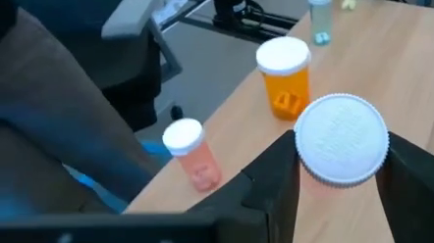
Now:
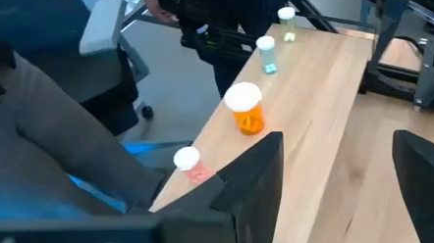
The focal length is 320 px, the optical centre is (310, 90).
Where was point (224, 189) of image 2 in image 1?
on the gripper
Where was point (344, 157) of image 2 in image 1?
hidden
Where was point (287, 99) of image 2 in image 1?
[344, 77]
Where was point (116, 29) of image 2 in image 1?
[144, 14]
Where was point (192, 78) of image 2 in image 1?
[227, 84]
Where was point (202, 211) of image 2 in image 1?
on the gripper
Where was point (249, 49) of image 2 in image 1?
hidden
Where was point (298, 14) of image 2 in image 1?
out of view
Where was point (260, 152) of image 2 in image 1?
on the gripper
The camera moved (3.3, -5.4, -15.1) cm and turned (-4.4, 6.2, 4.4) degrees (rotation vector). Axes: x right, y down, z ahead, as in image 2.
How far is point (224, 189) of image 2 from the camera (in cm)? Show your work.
In image 1: it moves with the camera, so can't triangulate
Estimated depth ≈ 6.5 cm
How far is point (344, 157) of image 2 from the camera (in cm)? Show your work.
In image 1: hidden, so can't triangulate
Estimated depth ≈ 58.5 cm
